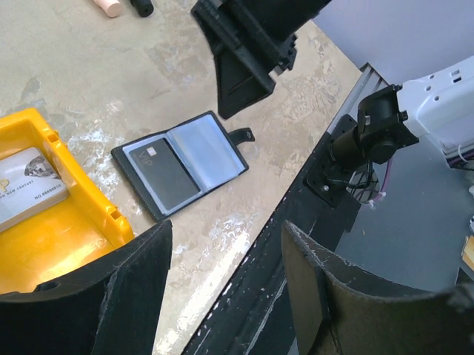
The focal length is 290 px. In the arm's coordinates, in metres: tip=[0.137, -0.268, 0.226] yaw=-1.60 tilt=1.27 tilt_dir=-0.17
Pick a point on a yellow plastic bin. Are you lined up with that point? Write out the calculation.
Yellow plastic bin: at (79, 229)
Going straight down, the gripper lands at: (156, 268)
Offset right in the image ≈ -0.085 m
Offset up in the image ≈ 0.036 m
Image right, in the arm's axes = (cos(yaw), sin(yaw)) = (cos(-1.60), sin(-1.60)) = (-0.029, -1.000)
Image up, in the arm's axes = (-sin(yaw), cos(yaw)) = (1.000, -0.029)
Move = offset right × image right + offset up × image up = -0.085 × (-0.029, -1.000) + 0.036 × (1.000, -0.029) = (0.038, 0.084) m
New position = tip + move = (0.137, -0.268) + (0.038, 0.084) = (0.175, -0.184) m
Length of the move = √(0.038² + 0.084²) = 0.092 m
Lined up (within 0.02 m)? 0.092 ≥ 0.02, so no
